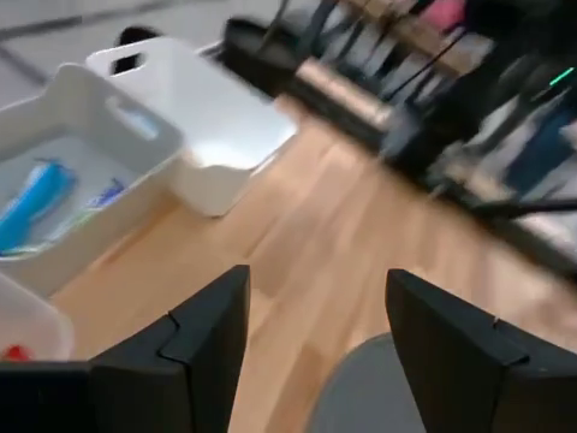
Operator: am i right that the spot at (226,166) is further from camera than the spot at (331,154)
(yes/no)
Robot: No
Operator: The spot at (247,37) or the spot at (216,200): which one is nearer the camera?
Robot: spot at (216,200)
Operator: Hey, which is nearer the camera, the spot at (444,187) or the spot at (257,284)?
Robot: spot at (257,284)
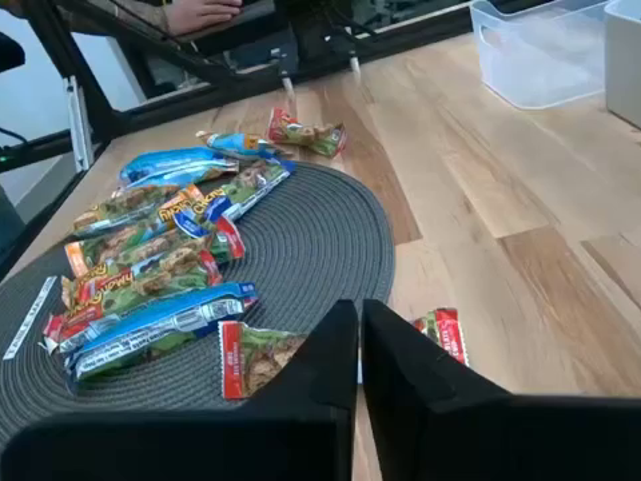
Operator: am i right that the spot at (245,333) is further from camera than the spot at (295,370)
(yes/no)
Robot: Yes
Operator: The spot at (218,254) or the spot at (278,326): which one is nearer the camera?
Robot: spot at (278,326)
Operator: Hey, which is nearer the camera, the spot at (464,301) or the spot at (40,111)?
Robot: spot at (464,301)
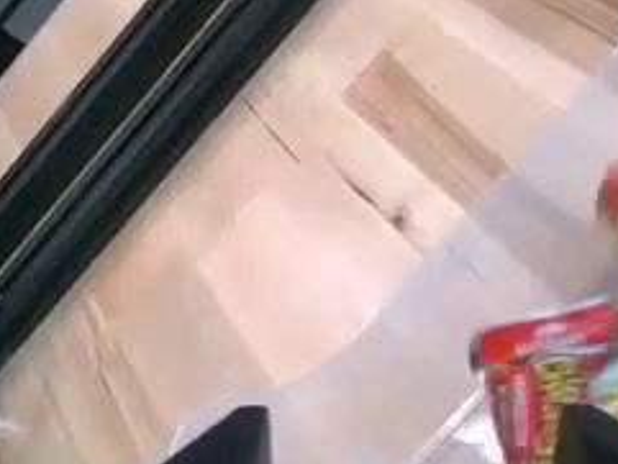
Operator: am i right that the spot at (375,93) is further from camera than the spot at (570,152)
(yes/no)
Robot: Yes
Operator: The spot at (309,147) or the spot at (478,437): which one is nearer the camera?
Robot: spot at (478,437)
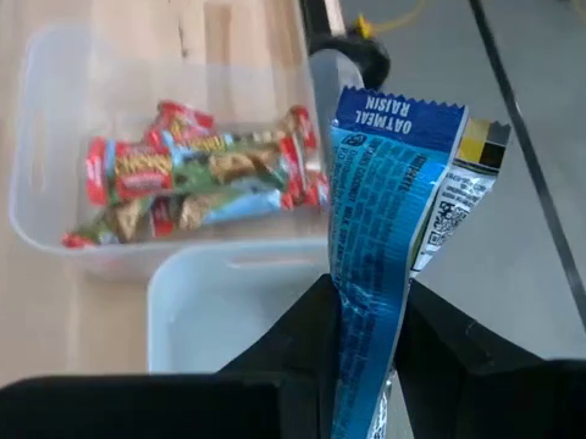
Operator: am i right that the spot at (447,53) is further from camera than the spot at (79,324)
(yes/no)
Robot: Yes
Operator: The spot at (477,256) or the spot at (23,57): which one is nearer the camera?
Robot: spot at (23,57)
